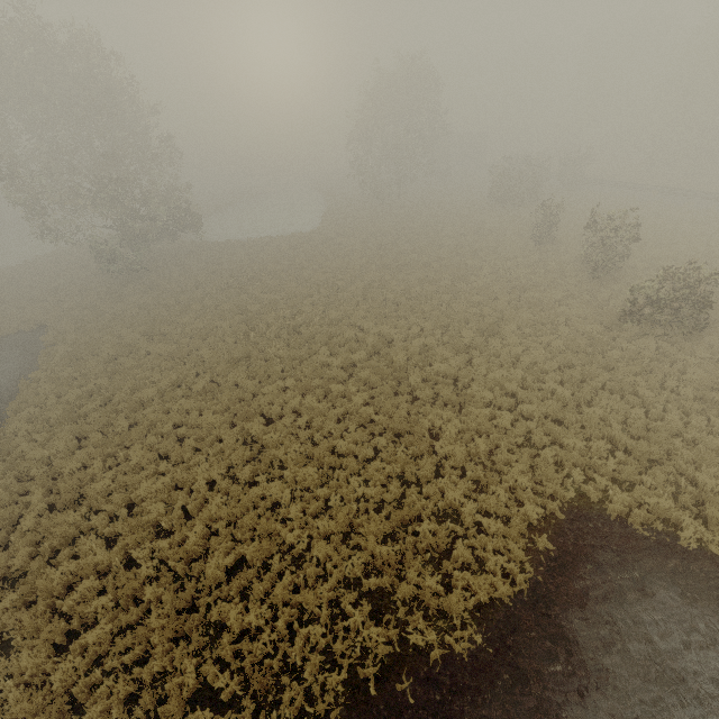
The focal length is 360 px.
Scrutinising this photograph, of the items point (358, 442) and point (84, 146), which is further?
point (84, 146)

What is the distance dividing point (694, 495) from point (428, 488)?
7.00 m

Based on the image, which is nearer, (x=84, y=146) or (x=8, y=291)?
(x=84, y=146)

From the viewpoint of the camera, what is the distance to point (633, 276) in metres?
20.4

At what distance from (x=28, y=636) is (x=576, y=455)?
14.9m

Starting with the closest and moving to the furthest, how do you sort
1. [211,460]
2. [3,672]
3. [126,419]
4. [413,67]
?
[3,672] → [211,460] → [126,419] → [413,67]

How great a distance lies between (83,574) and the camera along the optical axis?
959 cm

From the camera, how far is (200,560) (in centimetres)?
955

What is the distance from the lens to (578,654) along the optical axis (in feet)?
24.0

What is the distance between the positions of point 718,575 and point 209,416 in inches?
600

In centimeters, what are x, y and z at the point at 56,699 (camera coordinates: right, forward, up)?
(-601, 714, -675)

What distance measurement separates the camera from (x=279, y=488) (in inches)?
436

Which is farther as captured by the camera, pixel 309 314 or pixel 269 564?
pixel 309 314

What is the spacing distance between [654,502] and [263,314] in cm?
2018

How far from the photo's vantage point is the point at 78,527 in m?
10.9

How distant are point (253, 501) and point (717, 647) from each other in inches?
444

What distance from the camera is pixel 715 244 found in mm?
22734

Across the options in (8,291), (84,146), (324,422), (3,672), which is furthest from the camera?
(8,291)

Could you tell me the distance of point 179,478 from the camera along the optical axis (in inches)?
459
